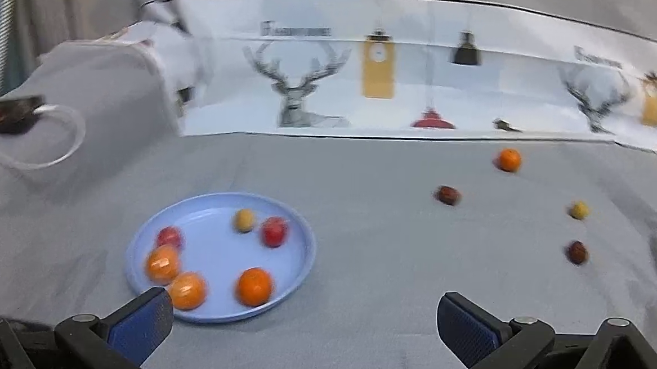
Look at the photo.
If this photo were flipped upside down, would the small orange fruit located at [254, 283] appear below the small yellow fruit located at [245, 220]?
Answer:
no
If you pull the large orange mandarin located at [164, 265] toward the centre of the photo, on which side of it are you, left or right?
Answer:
right
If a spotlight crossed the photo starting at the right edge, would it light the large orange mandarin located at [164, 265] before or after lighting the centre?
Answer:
after
